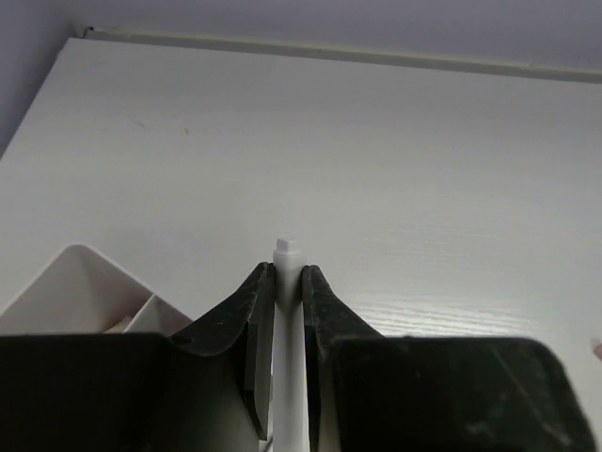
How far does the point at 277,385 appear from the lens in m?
0.138

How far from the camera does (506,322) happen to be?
12.31 inches

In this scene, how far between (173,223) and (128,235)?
0.135 ft

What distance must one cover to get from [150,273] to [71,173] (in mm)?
142

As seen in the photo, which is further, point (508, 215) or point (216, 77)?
point (216, 77)

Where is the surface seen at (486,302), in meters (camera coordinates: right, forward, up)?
(0.160, 0.320, -0.062)

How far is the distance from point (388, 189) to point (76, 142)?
0.327 m

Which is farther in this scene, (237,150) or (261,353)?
(237,150)

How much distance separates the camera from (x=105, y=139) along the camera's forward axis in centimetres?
38.5

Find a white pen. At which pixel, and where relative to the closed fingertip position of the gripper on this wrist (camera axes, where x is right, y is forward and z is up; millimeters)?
(288,253), offset (0, -16, 8)

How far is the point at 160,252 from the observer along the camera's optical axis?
12.95 inches

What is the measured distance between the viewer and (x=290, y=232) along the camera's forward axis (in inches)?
13.53

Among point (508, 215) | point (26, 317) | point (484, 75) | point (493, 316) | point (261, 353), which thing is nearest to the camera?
point (261, 353)

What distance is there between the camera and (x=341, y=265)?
1.085 ft

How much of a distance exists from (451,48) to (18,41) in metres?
0.532

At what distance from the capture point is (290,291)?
134 millimetres

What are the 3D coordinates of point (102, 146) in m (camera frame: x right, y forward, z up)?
(-0.209, 0.380, 0.088)

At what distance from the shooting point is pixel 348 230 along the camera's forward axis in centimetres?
34.7
